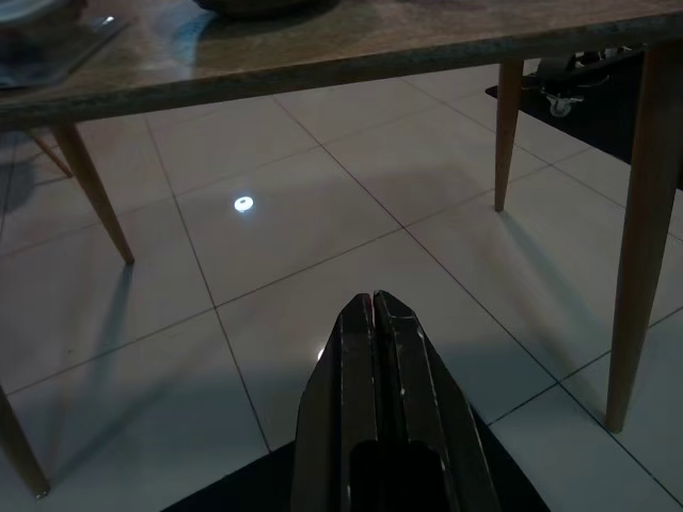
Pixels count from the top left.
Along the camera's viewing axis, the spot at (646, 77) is 45 centimeters out.
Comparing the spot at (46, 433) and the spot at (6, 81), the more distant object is the spot at (46, 433).
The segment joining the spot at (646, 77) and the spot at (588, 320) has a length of 60 centimeters.
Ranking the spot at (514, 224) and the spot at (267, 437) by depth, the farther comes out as the spot at (514, 224).
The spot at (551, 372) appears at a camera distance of 84 centimeters.
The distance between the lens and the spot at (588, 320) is 91 centimeters.
